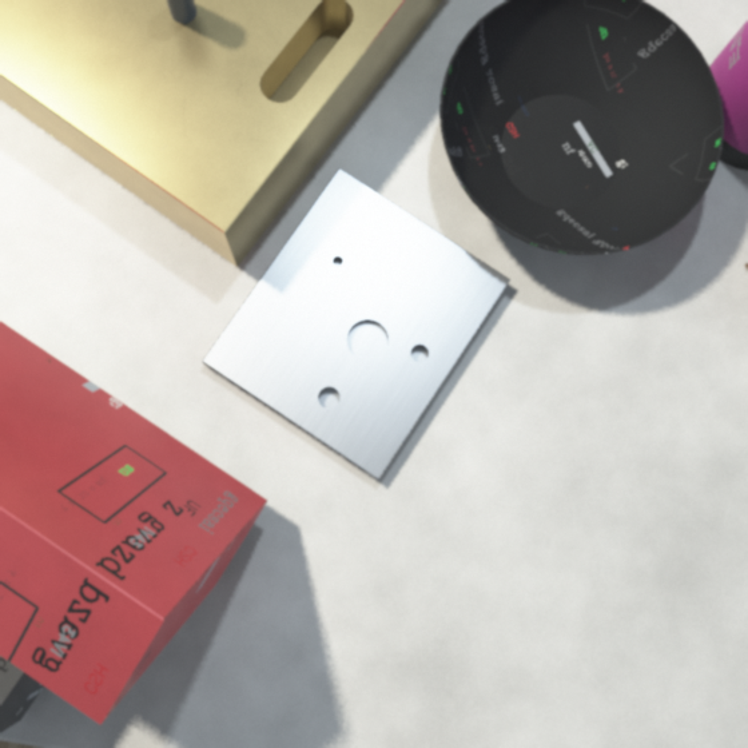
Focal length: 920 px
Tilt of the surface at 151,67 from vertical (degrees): 90
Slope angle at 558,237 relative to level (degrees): 47
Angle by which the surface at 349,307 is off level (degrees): 0
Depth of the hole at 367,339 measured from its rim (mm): 4
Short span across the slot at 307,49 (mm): 16
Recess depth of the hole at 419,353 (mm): 6
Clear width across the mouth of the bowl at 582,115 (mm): 116
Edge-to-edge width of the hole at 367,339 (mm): 18
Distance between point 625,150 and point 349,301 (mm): 143
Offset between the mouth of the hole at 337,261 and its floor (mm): 6
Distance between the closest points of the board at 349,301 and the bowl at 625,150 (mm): 21
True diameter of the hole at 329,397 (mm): 9
